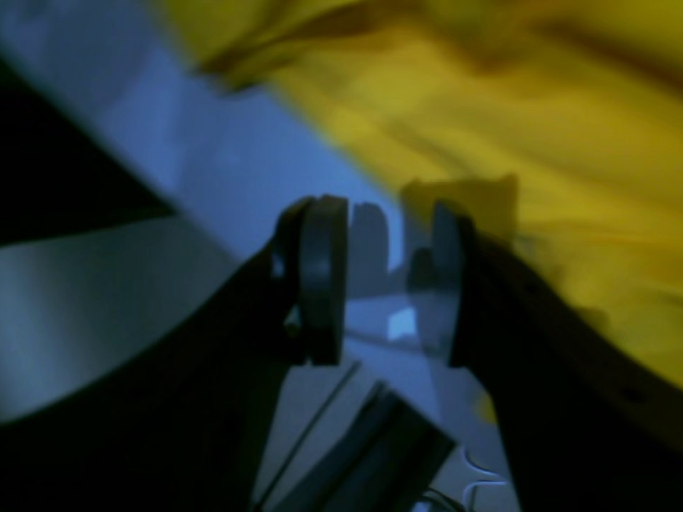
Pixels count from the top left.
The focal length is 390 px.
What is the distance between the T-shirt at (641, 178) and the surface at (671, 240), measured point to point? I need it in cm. 2.0 cm
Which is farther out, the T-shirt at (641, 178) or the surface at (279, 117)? the surface at (279, 117)
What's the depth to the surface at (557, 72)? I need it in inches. 4.3 in
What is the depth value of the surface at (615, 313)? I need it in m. 0.115 m
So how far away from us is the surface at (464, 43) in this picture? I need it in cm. 12.3 cm
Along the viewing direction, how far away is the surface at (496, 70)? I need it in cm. 11.9 cm
